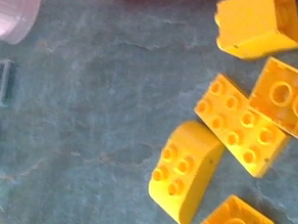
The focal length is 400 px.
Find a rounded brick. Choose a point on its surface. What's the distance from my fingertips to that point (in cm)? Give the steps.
Where the fingertips would meet: at (199, 219), depth ≈ 9.3 cm
Rounded brick: at (185, 170), depth ≈ 24.8 cm
Forward = object depth - fingertip depth = 24.8 - 9.3 = 15.5 cm
Right of the fingertips ≈ -0.8 cm
Down from the fingertips ≈ 2.7 cm
Distance = sqrt(forward^2 + right^2 + down^2) = sqrt(15.5^2 + (-0.8)^2 + 2.7^2) = 15.8 cm
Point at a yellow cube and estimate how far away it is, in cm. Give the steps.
Location: (257, 20)
Edges: (219, 30), (297, 11)
Span in the image = sqrt((297 - 219)^2 + (30 - 11)^2) = 80 px
Real span ≈ 4.9 cm
Depth = focal length * real span / span in the image = 400 * 4.9 / 80 = 24.5 cm
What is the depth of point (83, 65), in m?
0.384
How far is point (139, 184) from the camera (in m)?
0.302
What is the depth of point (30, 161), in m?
0.406
